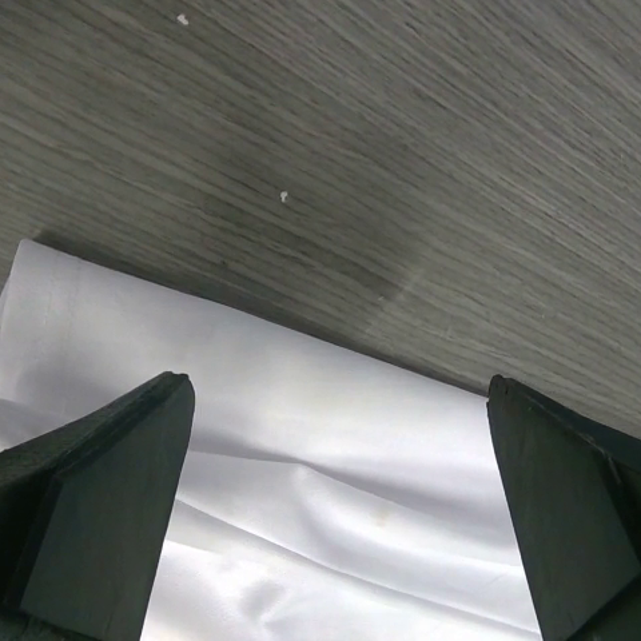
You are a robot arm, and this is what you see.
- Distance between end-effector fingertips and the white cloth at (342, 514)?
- roughly 87 mm
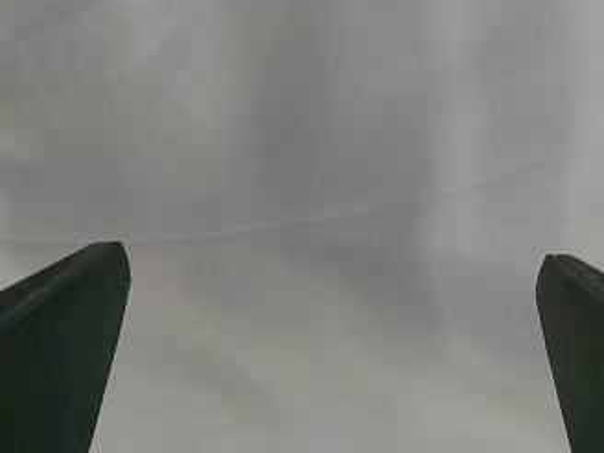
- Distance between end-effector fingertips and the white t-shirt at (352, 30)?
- roughly 77 mm
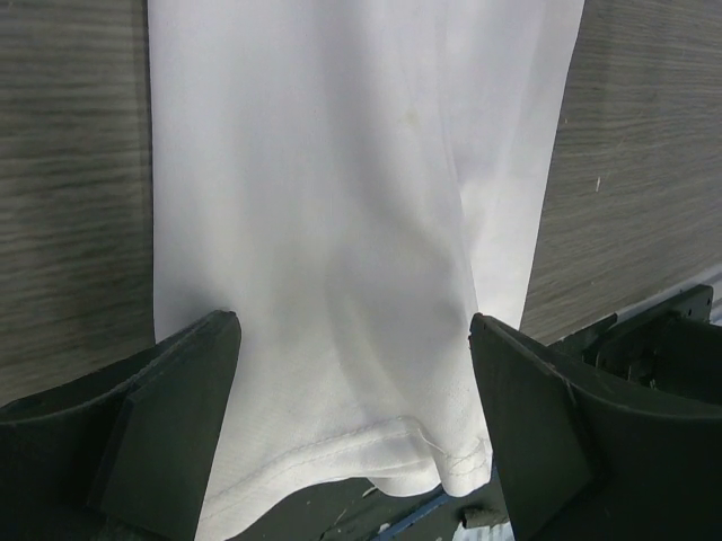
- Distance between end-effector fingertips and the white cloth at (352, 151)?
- roughly 62 mm
